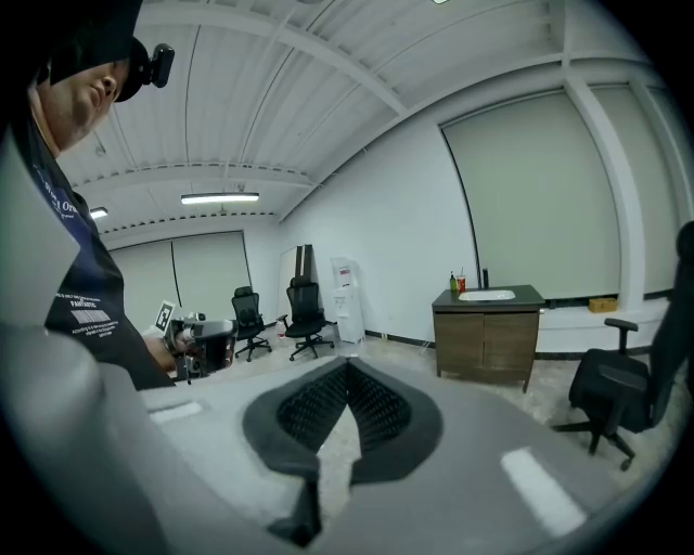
Q: How much distance separates the camera from the spot at pixel column 324, row 223?
(1) 3.96 meters
(2) 2.75 meters
A: (2) 2.75 meters
Q: Can you tell if the spot at pixel column 265, row 371 is more than 3.5 meters away from the camera?
(1) No
(2) Yes
A: (1) No
Q: The spot at pixel column 351, row 348 vs the spot at pixel column 492, row 252: is the first one nearer the camera?
(1) Yes
(2) No
A: (2) No
Q: Along the viewing direction, how far away is the spot at pixel column 377, row 210?
(1) 0.93 meters
(2) 0.44 meters
(3) 1.96 meters
(4) 4.14 meters
A: (3) 1.96 meters
Q: Guess how far the spot at pixel column 235, row 365 is from the lens.
(1) 1.99 meters
(2) 4.06 meters
A: (1) 1.99 meters
Q: How far off is the spot at pixel column 387, row 204 from whoever took this picture?
(1) 0.88 meters
(2) 1.84 meters
A: (2) 1.84 meters
